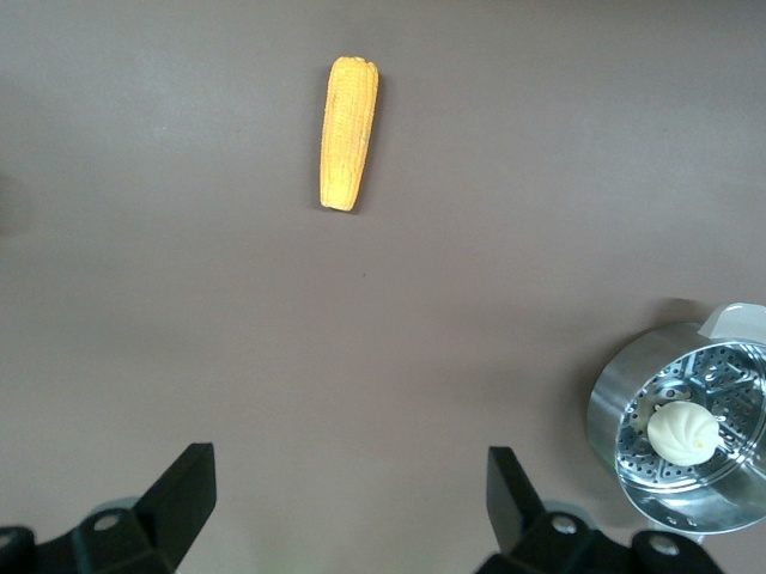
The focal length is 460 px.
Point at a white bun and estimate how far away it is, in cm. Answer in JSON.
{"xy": [684, 431], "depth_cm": 54.7}
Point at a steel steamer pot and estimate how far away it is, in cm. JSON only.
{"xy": [611, 408], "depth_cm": 54.4}
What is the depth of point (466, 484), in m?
0.61
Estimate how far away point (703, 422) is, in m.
0.54
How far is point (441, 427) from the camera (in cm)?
59.5
